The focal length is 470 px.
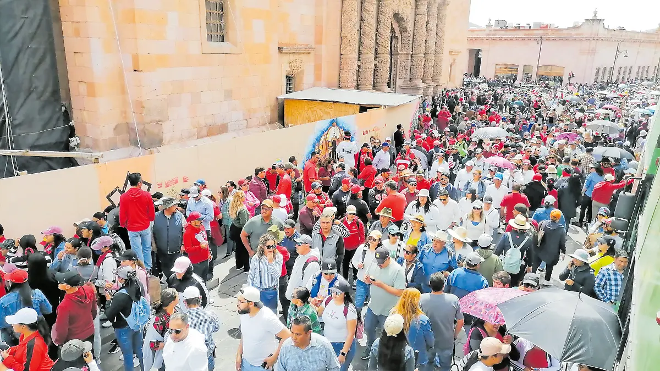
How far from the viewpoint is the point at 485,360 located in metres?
3.85

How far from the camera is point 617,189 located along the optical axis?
9.45 m

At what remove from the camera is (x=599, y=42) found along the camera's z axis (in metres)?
50.8

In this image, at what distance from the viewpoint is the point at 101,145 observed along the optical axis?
37.6ft

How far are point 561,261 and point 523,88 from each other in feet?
117

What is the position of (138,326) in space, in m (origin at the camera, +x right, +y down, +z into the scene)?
(-2.01, 1.48, 4.91)

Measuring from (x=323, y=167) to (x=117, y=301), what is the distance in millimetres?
6138

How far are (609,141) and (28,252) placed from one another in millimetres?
15272

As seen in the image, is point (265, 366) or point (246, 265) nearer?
point (265, 366)

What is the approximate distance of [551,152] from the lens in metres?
11.9

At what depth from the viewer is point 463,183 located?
31.2 feet

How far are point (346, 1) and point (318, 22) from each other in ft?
5.86

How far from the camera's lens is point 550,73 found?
53938mm

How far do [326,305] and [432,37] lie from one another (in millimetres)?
26752

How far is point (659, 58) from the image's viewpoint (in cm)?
6694

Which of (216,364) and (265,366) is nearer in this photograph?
(265,366)

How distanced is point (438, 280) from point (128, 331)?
3297 millimetres

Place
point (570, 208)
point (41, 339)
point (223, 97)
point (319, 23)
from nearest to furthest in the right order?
point (41, 339) < point (570, 208) < point (223, 97) < point (319, 23)

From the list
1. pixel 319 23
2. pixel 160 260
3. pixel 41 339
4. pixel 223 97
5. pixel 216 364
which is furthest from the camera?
pixel 319 23

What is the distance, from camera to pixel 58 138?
11.3 meters

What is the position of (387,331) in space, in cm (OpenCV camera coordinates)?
(49, 125, 400)

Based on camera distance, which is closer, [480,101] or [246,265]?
[246,265]

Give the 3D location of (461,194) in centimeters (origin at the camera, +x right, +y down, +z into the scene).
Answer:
(259, 18, 921)
